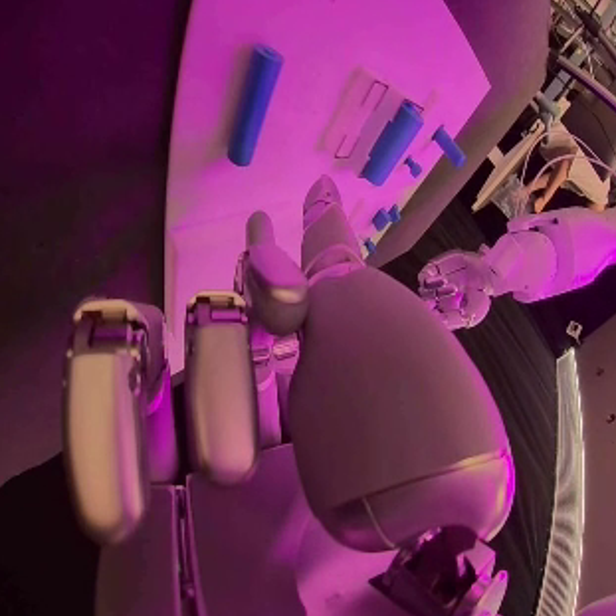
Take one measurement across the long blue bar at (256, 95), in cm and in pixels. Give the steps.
Real size ~ 5.0 cm
Endpoints: (236, 165), (270, 49)
Size in the image = sqrt((270 - 236)**2 + (165 - 49)**2) = 121 px
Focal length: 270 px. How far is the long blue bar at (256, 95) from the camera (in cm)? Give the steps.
Depth = focal length * real size / size in the image = 270 * 5.0 / 121 = 11.2 cm
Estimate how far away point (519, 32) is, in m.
0.230
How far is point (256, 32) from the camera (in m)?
0.097
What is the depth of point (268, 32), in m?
0.100
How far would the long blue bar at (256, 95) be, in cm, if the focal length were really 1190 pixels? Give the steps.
Depth = focal length * real size / size in the image = 1190 * 5.0 / 121 = 49.2 cm
